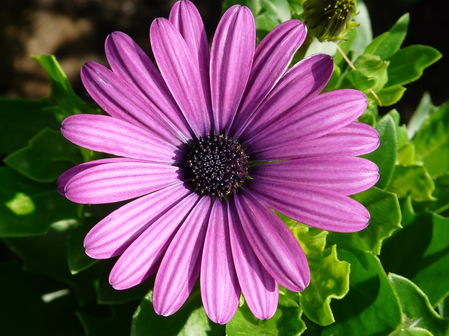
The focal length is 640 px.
| est. length of the purple petal at pixel <325, 144> (inches) | 1.0 |
| further back: the purple petal at pixel <325, 144> or the flower disc florets | flower disc florets |
| grip width for the flower disc florets (inches) | 0.5 |
